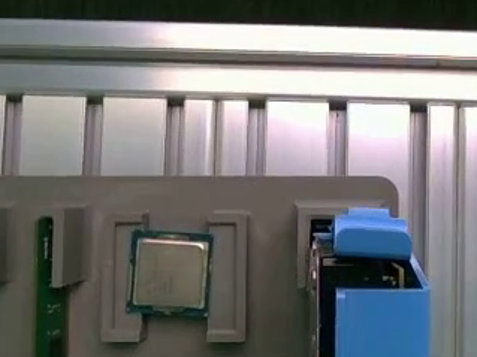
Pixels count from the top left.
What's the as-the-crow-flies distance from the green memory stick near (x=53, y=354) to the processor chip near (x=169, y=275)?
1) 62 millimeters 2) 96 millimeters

1

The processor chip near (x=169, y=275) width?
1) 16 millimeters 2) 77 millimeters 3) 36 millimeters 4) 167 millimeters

3

